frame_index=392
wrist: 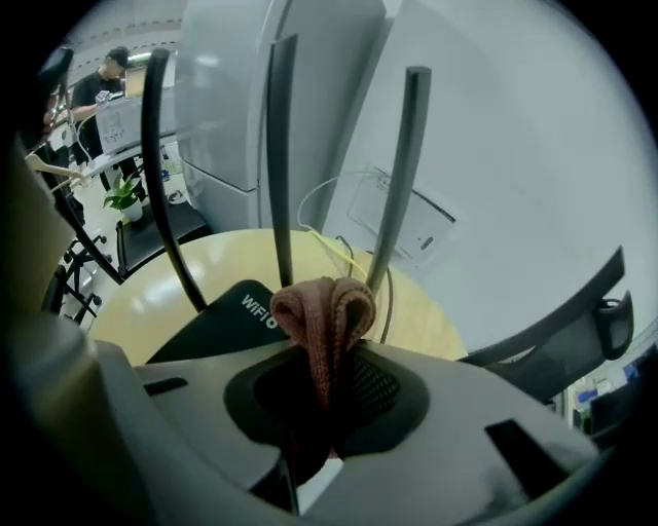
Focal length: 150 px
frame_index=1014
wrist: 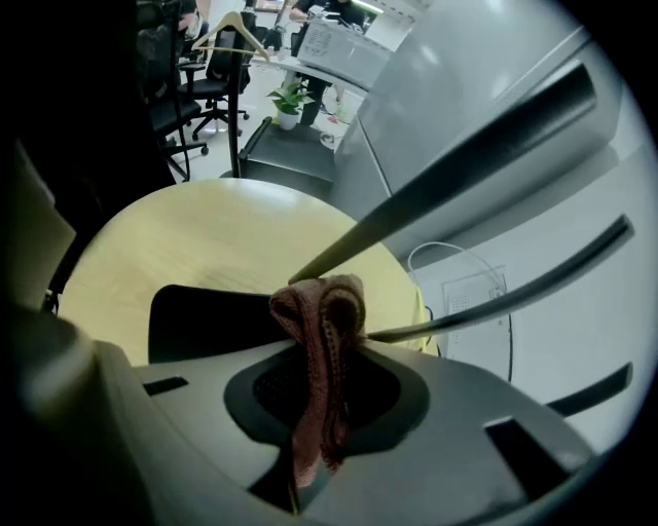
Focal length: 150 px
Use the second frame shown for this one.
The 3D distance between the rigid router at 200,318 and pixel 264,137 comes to 73.4 cm.
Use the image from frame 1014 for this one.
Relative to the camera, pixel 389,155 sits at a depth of 35.6 cm.
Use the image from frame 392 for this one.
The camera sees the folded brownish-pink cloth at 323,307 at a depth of 8.5 cm.
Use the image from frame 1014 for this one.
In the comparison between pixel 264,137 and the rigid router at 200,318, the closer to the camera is the rigid router at 200,318.
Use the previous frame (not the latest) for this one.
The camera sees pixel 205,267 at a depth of 18.7 cm.
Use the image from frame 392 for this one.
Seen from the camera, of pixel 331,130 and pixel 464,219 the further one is pixel 331,130.
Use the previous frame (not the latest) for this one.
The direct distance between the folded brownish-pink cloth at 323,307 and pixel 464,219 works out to 47.4 cm.
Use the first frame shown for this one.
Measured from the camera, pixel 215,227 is 55.5 cm away.
